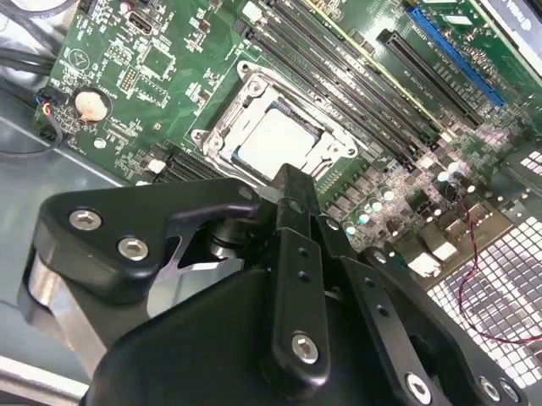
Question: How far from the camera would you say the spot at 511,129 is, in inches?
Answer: That's 9.4 inches.

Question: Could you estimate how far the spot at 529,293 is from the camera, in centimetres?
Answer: It's 24.2 centimetres away.

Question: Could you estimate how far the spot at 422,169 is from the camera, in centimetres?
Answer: 25.5 centimetres, roughly.

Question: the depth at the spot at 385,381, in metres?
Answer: It's about 0.066 metres away.

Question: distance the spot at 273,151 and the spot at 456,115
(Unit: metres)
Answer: 0.128 metres

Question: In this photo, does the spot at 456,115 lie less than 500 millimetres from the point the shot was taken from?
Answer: Yep.

